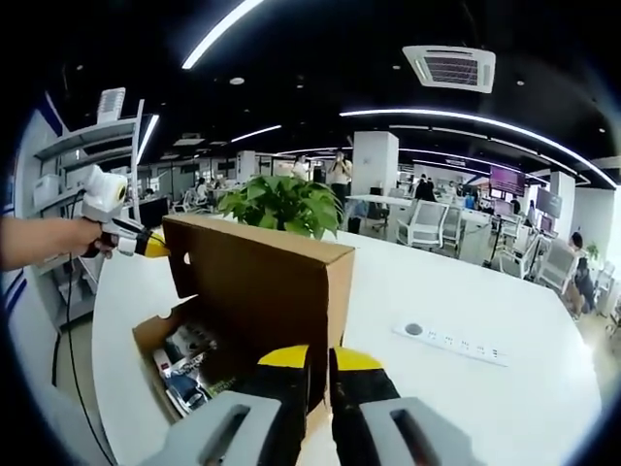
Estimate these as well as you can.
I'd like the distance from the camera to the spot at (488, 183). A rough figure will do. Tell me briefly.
The camera is 4.4 metres from the spot at (488, 183).
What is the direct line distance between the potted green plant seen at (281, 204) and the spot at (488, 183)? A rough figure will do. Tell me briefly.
Looks like 6.8 metres.
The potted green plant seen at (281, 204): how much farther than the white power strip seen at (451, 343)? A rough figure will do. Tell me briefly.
By about 0.2 metres.
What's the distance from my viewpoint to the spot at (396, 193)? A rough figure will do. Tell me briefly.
The spot at (396, 193) sits about 4.6 metres away.
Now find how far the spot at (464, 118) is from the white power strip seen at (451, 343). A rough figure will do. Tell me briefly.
Just about 4.7 metres.
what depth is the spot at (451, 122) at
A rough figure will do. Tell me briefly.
The spot at (451, 122) sits about 3.2 metres away.
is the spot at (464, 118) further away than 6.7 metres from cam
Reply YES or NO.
NO
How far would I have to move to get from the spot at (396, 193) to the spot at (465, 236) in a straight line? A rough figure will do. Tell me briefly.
Close to 2.6 metres.
